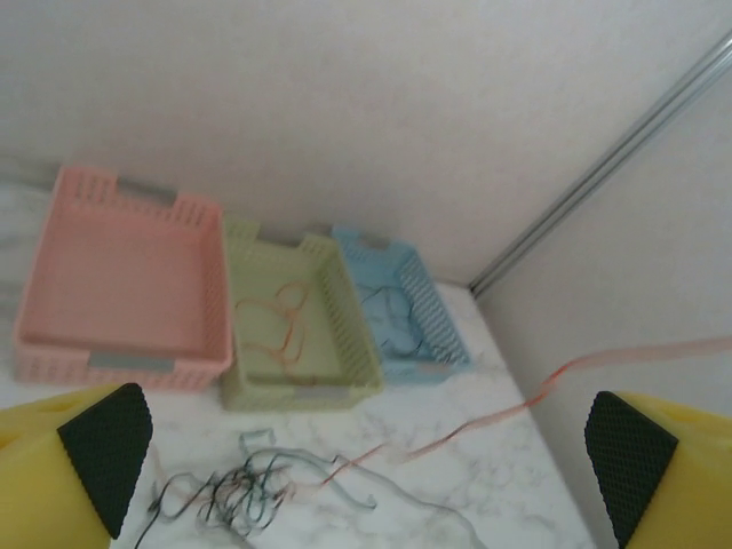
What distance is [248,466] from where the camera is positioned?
530 mm

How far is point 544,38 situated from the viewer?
0.666m

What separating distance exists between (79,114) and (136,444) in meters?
0.651

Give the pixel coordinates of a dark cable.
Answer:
(387,307)

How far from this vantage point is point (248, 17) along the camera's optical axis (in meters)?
0.548

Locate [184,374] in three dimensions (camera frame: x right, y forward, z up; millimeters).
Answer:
(-203, 504, -114)

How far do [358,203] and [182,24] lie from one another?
0.406 m

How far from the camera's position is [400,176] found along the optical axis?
2.668 feet

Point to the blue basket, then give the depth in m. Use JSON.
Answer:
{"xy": [444, 334], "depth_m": 0.825}

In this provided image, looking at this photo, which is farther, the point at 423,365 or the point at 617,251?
the point at 617,251

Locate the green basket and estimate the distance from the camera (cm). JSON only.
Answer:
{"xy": [301, 397], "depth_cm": 54.3}

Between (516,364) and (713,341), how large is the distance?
385mm

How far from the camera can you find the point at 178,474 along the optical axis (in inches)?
19.07

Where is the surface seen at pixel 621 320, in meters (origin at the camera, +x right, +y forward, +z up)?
(0.500, 0.859, -0.091)

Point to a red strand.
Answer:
[491,420]

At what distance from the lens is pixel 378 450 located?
64.7 centimetres

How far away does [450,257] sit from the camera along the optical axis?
1.050m

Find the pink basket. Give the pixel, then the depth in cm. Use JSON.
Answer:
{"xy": [113, 285], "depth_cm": 58.6}

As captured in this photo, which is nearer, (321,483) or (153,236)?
(321,483)

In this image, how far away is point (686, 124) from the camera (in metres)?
0.822

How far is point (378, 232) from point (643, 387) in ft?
1.881

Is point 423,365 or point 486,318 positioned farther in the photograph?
point 486,318
